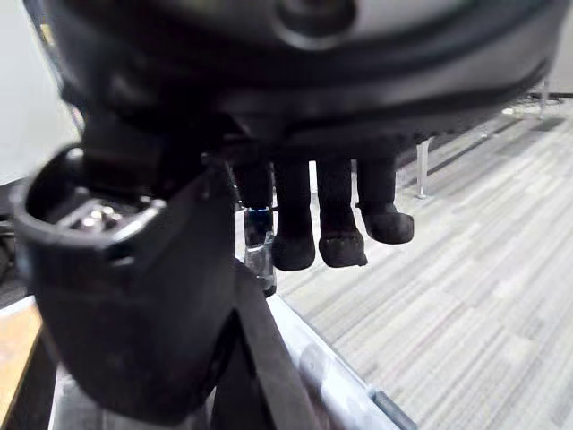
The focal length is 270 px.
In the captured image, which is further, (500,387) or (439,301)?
(439,301)

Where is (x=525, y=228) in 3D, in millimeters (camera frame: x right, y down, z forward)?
(898, 16, 1036)

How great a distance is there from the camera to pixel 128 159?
0.049 metres

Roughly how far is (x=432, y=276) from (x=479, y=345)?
261 mm

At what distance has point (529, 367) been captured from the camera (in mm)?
644

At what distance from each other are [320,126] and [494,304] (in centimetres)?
99.3

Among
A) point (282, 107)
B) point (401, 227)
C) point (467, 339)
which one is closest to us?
point (282, 107)

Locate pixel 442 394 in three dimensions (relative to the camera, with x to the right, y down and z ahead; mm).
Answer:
(351, 401, 636)

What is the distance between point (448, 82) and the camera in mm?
50

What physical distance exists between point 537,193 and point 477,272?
62.1 centimetres

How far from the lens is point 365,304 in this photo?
35.32 inches

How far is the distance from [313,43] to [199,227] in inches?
1.54

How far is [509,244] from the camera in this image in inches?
38.92

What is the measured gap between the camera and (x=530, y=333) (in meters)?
0.712

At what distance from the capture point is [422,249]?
1.050 m

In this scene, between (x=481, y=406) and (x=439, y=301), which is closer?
(x=481, y=406)

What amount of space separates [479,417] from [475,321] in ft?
0.863

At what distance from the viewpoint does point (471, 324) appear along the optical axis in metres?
0.768

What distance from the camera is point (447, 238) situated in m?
1.076

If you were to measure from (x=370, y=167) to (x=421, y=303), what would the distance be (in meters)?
0.879

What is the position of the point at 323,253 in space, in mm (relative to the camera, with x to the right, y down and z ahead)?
(13, 13, 119)

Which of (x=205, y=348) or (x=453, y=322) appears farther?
(x=453, y=322)

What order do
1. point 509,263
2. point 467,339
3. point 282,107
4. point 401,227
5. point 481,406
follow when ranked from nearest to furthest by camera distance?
point 282,107
point 401,227
point 481,406
point 467,339
point 509,263
